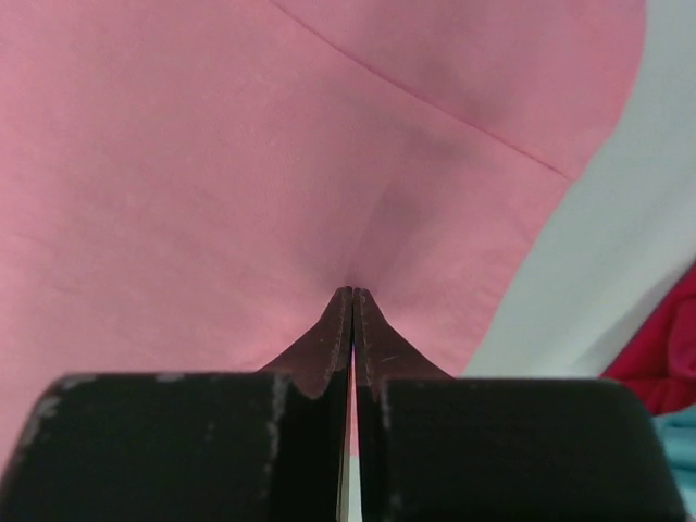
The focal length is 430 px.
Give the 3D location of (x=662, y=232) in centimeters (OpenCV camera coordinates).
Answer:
(11.7, -1.2, 15.8)

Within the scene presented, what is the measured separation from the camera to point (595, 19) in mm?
121

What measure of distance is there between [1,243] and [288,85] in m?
0.106

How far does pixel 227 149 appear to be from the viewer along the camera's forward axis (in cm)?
13.1

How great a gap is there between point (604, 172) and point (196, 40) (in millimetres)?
137

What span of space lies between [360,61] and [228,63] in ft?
0.124

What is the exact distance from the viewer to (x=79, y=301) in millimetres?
149

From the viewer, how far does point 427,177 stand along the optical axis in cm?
14.2

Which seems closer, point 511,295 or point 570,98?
point 570,98

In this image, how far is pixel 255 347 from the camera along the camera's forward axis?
16.6cm

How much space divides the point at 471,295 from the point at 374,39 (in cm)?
9.5

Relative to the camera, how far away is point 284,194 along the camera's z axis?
140 millimetres

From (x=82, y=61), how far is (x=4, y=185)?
0.047 m

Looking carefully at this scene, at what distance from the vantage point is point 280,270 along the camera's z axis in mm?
152

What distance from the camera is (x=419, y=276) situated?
158 mm

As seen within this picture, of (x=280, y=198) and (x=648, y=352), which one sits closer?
(x=280, y=198)

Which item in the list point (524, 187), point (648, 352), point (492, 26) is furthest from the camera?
point (648, 352)

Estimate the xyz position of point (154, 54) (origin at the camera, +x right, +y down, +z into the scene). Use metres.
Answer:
(-0.055, -0.058, 0.118)

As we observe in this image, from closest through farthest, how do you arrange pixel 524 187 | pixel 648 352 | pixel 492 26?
1. pixel 492 26
2. pixel 524 187
3. pixel 648 352

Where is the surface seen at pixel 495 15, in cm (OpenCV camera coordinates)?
(4.0, -6.9, 11.8)

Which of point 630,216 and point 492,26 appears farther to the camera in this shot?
point 630,216

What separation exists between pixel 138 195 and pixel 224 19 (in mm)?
59

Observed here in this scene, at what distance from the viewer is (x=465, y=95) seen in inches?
5.12
